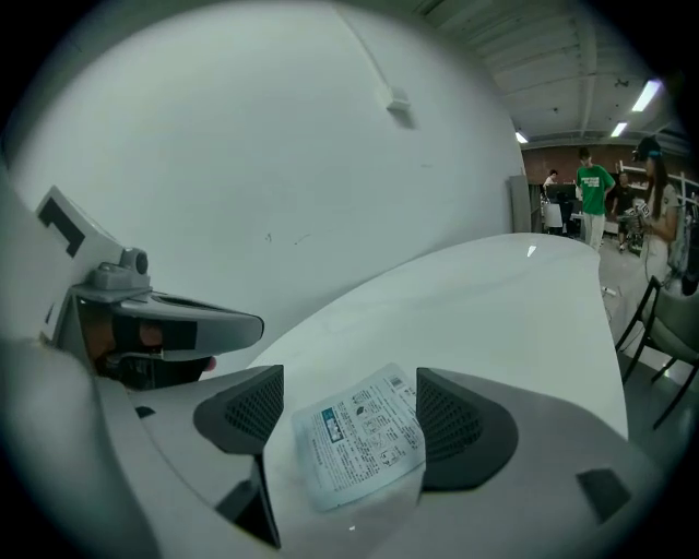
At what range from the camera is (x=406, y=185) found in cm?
48.2

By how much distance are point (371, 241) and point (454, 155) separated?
0.61 m

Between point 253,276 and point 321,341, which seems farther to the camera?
point 253,276

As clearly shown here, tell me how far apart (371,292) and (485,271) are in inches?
11.87

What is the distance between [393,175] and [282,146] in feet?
1.11

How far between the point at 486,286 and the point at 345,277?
13.97 inches

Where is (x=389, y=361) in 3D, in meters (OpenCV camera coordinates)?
(0.062, 0.106, 0.220)

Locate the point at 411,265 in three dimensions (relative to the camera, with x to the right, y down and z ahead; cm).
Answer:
(21.1, -7.0, 51.3)

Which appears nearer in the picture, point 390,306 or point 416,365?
point 416,365

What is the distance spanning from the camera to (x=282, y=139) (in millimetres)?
317

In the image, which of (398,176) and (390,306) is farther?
(398,176)

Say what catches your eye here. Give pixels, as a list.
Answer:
- sachet (362, 441)

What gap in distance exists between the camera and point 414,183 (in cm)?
49.3

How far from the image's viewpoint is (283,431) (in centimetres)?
16.0

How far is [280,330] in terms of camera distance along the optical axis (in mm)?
432

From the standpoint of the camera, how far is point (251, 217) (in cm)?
34.3

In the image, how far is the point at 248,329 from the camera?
11.4 cm

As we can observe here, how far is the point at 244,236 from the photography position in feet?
1.14
